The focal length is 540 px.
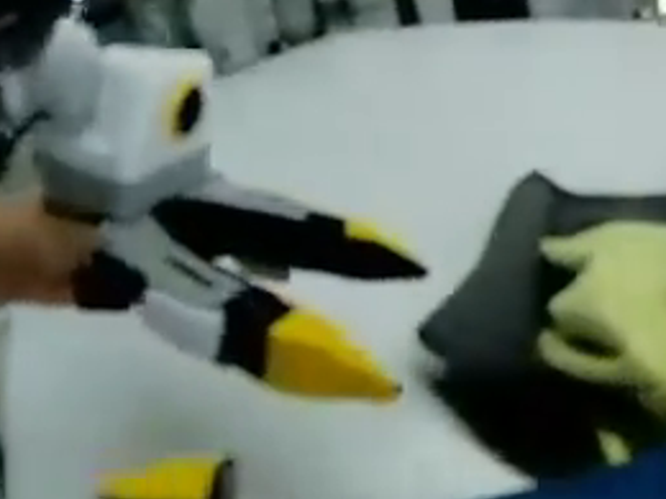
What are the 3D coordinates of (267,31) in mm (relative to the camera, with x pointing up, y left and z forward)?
(2517, 874, 5969)

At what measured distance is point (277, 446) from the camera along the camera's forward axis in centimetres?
25.7

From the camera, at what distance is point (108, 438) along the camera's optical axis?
0.299m

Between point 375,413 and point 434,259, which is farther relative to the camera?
point 434,259

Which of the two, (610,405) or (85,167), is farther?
(85,167)

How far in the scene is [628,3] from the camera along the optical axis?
2.521 m

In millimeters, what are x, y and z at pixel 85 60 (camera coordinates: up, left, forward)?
(74, 107, 196)

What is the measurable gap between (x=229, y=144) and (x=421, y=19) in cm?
273.0

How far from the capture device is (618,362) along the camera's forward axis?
0.156 metres

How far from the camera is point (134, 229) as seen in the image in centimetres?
21.6

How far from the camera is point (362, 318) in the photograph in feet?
1.087

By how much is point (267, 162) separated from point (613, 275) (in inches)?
21.61

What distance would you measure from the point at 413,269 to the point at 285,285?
143mm

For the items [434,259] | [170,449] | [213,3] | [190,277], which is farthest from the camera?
[213,3]

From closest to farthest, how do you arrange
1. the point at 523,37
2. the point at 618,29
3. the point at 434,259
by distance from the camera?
1. the point at 434,259
2. the point at 618,29
3. the point at 523,37

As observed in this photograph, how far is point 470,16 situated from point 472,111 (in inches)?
88.18

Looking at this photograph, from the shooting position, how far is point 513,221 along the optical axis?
32.2 cm

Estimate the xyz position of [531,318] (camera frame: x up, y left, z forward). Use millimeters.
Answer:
(-31, -86, 222)

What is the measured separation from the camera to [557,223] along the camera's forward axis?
0.338m

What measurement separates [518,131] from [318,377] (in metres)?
0.431

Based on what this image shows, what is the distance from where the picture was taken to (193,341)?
0.192m

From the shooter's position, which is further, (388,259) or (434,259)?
(434,259)

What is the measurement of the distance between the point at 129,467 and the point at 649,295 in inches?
10.89
